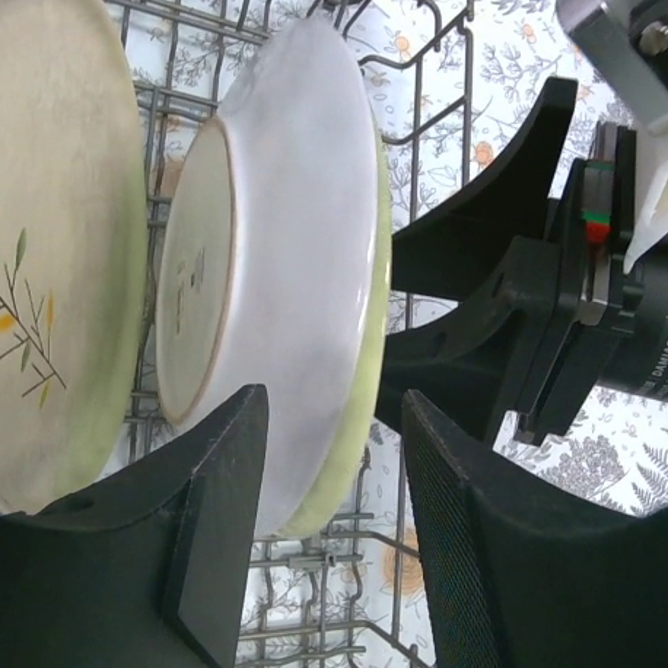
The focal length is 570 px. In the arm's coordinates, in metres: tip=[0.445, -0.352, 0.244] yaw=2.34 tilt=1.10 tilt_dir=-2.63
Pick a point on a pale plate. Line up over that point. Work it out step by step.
Pale plate: at (21, 209)
Where the gripper would land: (168, 411)
Gap right in the picture ~ -0.079 m
Gap up in the picture ~ 0.062 m
Picture right, in the arm's axes = (cos(yaw), sin(yaw)) = (cos(2.34), sin(2.34)) = (-0.696, 0.718)
Picture up, in the arm's axes = (-sin(yaw), cos(yaw)) = (-0.718, -0.696)
Move = gap right * picture right + gap up * picture up = -0.079 * (-0.696, 0.718) + 0.062 * (-0.718, -0.696) = (0.010, -0.100) m
Goal = tip + move = (0.445, -0.352) + (0.010, -0.100) = (0.455, -0.452) m
Distance to move = sqrt(0.010**2 + (-0.100)**2) = 0.100 m
Already lined up (within 0.02 m)? 0.100 >= 0.02, so no
